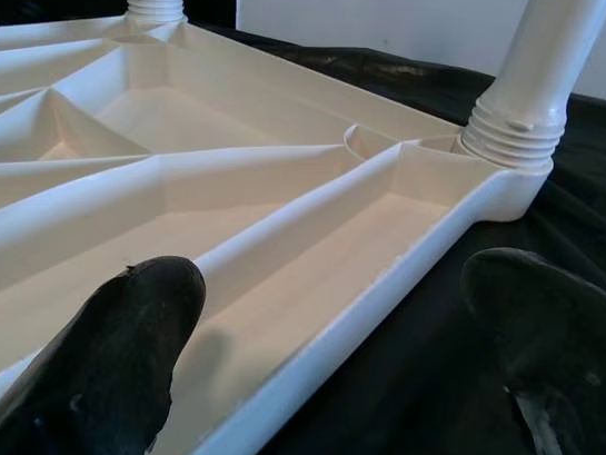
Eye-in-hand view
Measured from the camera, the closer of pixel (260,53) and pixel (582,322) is pixel (582,322).
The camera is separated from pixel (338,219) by 23.0 cm.
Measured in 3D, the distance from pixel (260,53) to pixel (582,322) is 32.7 cm.
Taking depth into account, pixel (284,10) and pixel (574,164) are 36.2 cm apart.
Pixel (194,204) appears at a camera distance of 22.6 cm.
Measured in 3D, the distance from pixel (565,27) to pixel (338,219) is 15.0 cm.
